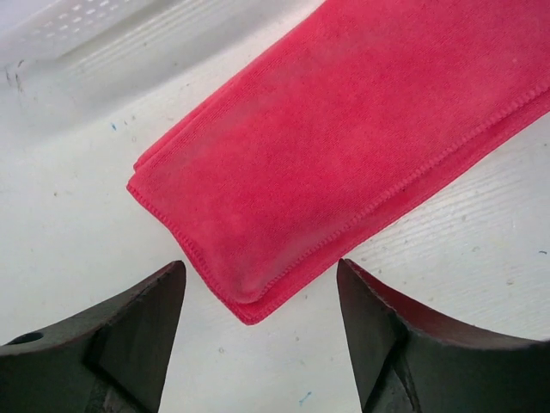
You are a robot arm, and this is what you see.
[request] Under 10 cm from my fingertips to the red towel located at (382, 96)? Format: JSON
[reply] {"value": false}
